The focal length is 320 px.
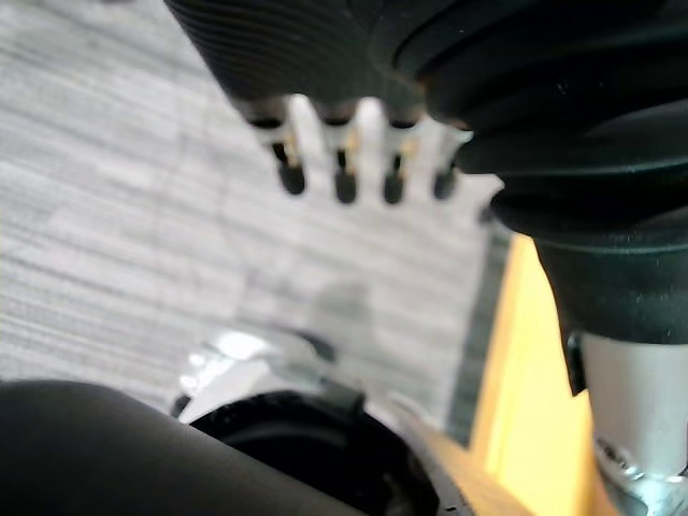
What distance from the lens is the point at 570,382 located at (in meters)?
0.07

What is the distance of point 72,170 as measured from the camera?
1.784ft

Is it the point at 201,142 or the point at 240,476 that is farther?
the point at 201,142

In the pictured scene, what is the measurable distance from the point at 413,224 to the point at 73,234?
605 millimetres

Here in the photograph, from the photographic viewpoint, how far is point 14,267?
510mm

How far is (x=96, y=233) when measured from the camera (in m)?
0.54

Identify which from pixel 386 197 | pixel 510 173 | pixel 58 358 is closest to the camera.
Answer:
pixel 510 173

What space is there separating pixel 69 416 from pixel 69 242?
623 mm

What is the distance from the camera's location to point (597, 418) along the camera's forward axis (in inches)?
2.62

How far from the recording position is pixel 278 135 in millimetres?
123

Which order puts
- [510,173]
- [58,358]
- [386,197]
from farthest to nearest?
[58,358], [386,197], [510,173]

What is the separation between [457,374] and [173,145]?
2.265ft

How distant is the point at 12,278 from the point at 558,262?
28.86 inches

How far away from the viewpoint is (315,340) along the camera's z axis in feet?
1.96

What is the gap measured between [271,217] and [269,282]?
0.12m

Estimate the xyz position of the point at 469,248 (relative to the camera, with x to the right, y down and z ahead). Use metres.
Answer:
(0.246, -0.037, 0.700)

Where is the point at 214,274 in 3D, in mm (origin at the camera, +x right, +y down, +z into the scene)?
(-249, 15, 575)

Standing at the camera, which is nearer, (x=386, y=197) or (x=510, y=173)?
(x=510, y=173)

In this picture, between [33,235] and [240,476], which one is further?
[33,235]

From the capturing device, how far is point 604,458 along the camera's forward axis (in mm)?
69

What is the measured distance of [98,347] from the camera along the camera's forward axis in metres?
0.52

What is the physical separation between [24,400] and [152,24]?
78.7 cm

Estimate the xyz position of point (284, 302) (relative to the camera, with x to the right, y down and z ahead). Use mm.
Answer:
(-130, 67, 597)
